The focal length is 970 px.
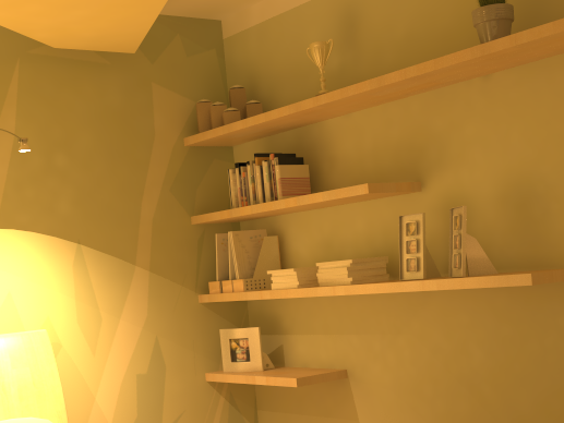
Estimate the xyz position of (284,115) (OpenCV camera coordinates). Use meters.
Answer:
(0.01, -0.42, 4.28)

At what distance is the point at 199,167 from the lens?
498cm

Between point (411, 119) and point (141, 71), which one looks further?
point (141, 71)

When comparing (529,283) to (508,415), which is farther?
(508,415)

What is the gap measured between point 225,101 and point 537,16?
198 cm

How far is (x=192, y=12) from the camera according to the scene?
195 inches

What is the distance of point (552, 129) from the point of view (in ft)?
11.6

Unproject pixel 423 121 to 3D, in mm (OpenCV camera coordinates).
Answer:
(583, -368, 4031)

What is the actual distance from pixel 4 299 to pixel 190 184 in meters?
1.14

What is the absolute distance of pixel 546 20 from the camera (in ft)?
11.6

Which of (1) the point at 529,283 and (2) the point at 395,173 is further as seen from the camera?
(2) the point at 395,173

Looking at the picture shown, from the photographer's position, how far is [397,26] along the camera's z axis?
4135mm

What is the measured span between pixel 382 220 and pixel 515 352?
0.87 metres

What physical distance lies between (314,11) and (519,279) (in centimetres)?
184

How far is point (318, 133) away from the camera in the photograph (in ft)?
15.0

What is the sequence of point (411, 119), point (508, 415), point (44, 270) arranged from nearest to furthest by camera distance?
point (508, 415)
point (411, 119)
point (44, 270)

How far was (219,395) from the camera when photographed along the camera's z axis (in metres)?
4.91

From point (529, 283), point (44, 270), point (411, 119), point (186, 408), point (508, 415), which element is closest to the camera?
point (529, 283)

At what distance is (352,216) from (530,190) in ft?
3.25

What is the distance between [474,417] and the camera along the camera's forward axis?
12.7 ft

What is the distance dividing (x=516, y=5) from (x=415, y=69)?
435 millimetres

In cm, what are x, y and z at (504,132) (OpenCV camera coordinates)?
(84, -30, 370)

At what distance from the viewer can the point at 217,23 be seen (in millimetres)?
5146
